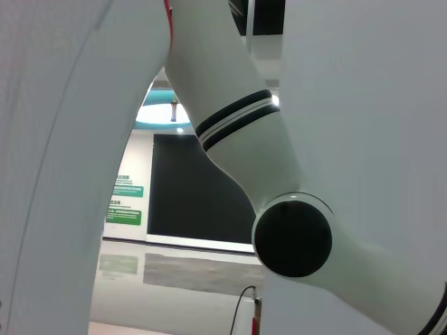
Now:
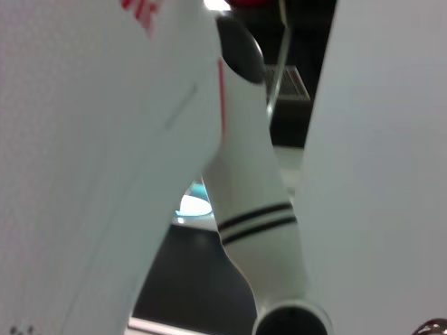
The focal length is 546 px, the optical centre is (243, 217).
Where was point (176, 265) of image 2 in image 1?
[182, 177]
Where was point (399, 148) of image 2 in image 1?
[386, 21]
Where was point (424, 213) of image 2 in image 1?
[419, 89]
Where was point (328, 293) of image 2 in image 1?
[327, 188]
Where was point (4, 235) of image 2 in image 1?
out of view
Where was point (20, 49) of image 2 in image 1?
out of view
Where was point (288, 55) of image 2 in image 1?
out of view
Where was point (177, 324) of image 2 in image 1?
[192, 234]
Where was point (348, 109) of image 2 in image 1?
out of view
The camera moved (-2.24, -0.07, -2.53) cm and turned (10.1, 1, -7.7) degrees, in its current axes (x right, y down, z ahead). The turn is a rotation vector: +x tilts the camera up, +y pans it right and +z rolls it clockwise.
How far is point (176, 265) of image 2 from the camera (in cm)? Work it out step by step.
Match in image 1: (182, 177)
Lens distortion: small
Corrected for the turn = (182, 177) rotated by (-10.1, -1, 7.7) degrees = (172, 265)
Parallax in x = 172 - 176 = -4 px, too small to triangulate
Depth: about 319.5 cm
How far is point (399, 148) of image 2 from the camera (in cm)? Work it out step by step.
Match in image 1: (386, 21)
Lens distortion: small
Corrected for the turn = (386, 21) rotated by (-10.1, -1, 7.7) degrees = (388, 143)
Parallax in x = 388 - 399 = -11 px
Pixels from centre = 388 - 243 = 145 px
Depth = (focal length * move right - pixels from centre * move ahead) / parallax = (546 * (-2.24) - 145 * (-2.53)) / (-11) = (-1223.04 - (-366.85)) / (-11) = -856.19 / (-11) = 77.8 cm
